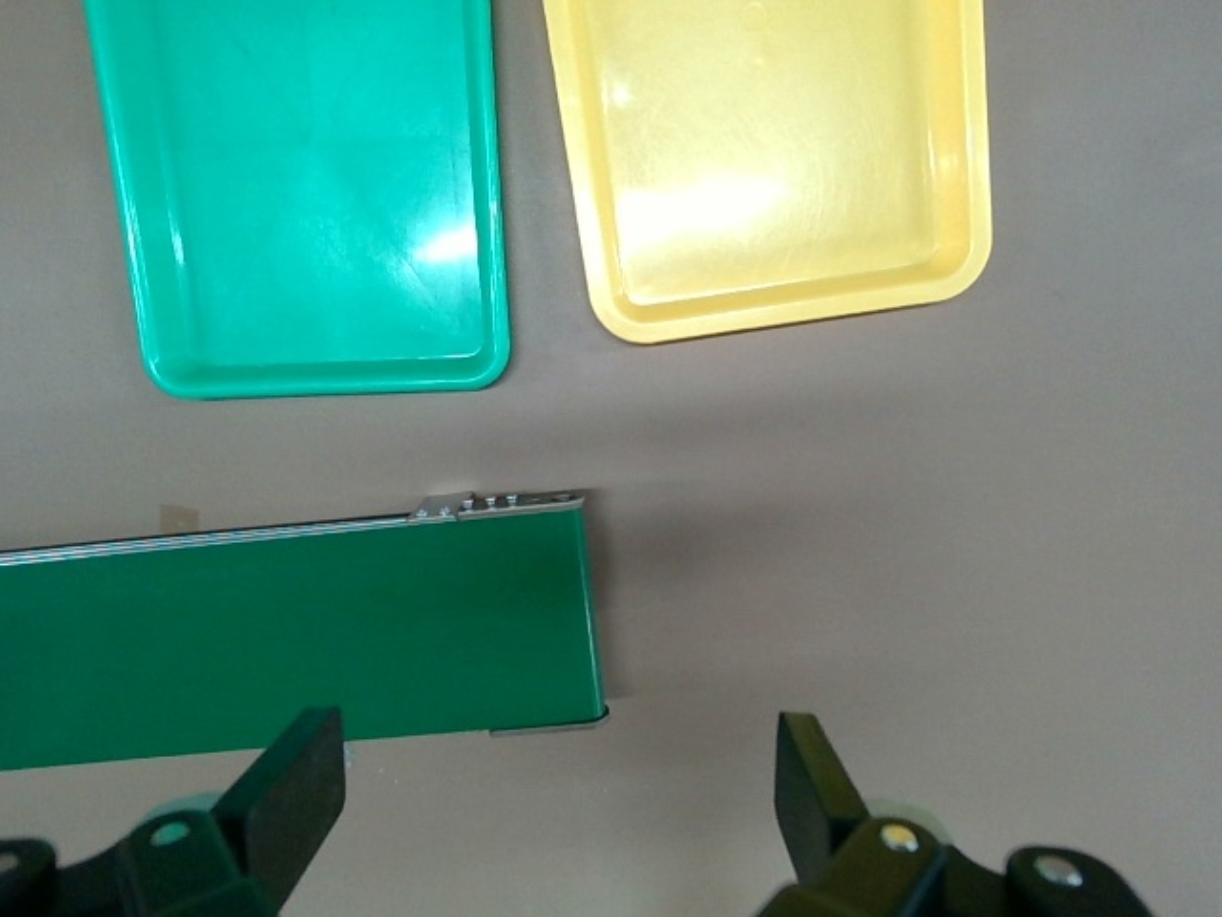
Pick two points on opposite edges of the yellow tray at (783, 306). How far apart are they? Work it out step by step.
Physical span ≈ 26.9 cm
Opposite edges: (570, 173), (988, 156)
Apparent span = √((988 − 570)² + (173 − 156)²) = 418 px
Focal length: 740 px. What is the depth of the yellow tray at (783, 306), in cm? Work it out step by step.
Distance from the camera = focal length × physical span ÷ apparent span = 740 × 26.9 ÷ 418 = 47.6 cm
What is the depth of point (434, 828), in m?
0.604
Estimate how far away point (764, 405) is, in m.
0.530
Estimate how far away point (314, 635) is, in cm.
49.4
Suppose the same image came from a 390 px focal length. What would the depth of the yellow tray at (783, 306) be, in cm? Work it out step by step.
Distance from the camera = focal length × physical span ÷ apparent span = 390 × 26.9 ÷ 418 = 25.1 cm
